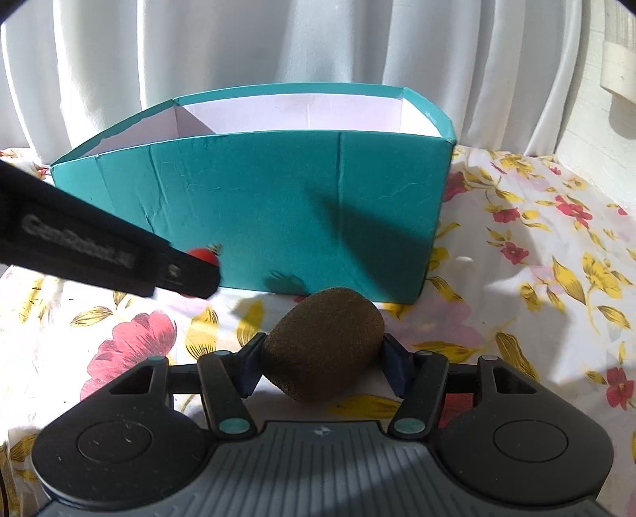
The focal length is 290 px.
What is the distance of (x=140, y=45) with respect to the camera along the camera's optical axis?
25.4 centimetres

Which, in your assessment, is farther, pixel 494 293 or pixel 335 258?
pixel 494 293

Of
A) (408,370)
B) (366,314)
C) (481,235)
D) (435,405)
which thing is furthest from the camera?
(481,235)

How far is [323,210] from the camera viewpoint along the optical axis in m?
0.151

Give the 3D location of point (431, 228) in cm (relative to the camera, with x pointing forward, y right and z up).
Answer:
(15.0, 5.9, 2.1)

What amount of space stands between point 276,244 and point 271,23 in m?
0.341

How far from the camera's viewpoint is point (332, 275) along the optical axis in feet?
0.594

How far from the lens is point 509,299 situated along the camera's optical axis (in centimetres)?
18.8

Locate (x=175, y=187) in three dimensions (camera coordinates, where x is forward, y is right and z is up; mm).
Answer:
(150, -83, 46)

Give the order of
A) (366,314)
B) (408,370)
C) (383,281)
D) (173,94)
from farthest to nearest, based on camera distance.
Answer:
(173,94), (383,281), (366,314), (408,370)

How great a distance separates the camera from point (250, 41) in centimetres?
30.8

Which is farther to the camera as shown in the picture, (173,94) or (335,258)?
(173,94)

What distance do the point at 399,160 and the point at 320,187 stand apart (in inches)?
1.59

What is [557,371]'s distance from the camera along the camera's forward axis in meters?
0.140

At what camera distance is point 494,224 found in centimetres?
25.8

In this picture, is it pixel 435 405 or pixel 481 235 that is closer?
pixel 435 405

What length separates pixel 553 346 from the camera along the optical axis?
0.506 feet

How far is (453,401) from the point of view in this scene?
12.2 cm

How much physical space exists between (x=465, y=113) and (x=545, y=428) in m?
0.487

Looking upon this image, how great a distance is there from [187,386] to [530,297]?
231mm

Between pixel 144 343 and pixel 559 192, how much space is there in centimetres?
53.2

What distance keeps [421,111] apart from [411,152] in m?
0.132

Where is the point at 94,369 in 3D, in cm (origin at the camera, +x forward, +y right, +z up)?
(14.8, -15.2, -6.8)
